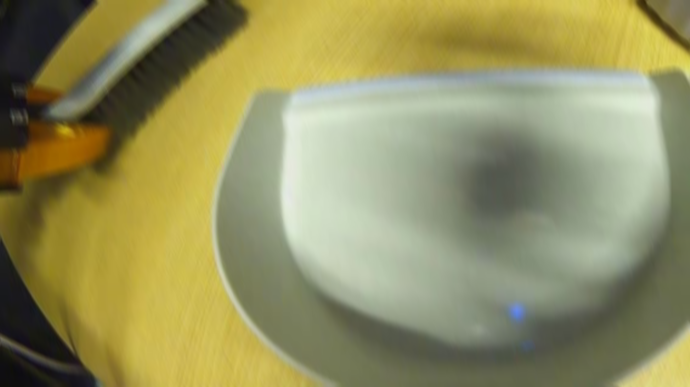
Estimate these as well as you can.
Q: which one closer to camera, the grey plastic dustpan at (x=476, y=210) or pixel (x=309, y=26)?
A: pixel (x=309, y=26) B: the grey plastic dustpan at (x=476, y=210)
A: B
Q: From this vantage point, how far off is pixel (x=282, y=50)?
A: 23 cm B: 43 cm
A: A
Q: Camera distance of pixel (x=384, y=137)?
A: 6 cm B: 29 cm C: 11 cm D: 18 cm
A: D
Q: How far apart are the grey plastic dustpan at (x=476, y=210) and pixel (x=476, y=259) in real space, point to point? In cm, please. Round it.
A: 2 cm
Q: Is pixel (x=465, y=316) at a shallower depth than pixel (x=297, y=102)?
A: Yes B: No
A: A
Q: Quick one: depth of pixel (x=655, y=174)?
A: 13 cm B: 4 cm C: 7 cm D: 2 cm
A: A
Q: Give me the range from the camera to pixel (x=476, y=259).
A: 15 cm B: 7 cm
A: A
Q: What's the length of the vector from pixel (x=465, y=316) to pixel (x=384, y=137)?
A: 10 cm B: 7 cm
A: A
